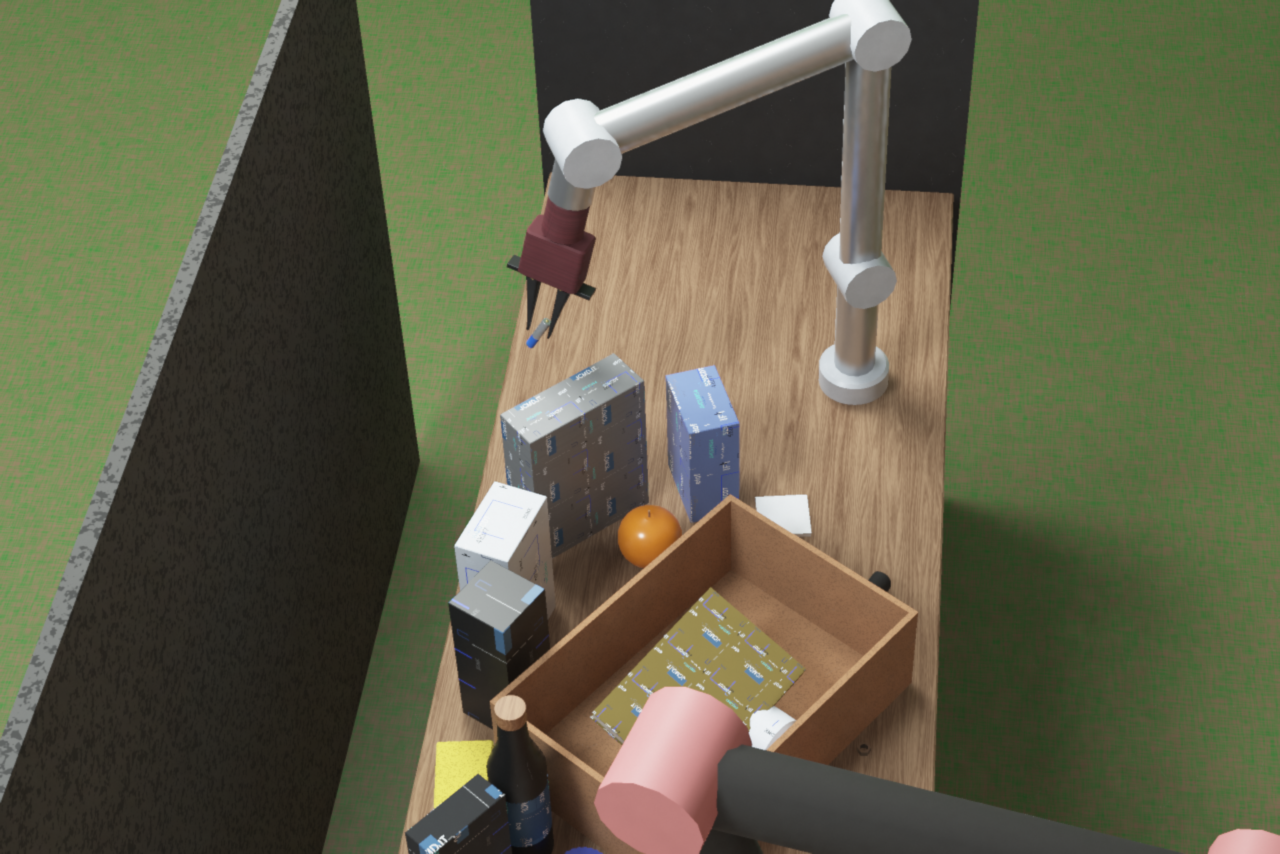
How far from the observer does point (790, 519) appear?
268.4cm

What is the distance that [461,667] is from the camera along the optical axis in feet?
8.02

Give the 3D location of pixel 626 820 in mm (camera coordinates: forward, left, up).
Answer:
(1907, 11, -325)

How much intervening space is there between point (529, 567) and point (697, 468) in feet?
0.84

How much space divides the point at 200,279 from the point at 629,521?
0.56 metres

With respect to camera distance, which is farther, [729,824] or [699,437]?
[699,437]

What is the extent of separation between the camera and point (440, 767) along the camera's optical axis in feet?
7.92

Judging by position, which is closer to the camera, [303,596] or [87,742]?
[87,742]

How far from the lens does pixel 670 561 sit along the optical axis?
2.51m

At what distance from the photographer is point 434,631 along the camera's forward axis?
11.104 feet

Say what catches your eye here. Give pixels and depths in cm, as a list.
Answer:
- bottle (521,779): 226.2 cm
- box (581,450): 257.3 cm

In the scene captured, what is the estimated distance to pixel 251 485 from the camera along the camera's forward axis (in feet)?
8.67

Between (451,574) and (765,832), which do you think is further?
(451,574)

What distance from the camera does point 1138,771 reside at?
3.18 metres

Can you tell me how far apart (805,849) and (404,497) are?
1699 millimetres

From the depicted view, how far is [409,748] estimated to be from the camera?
3.24 m

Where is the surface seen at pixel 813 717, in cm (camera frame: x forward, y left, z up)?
(235.1, -17.7, -29.6)

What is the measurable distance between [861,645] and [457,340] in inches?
56.92
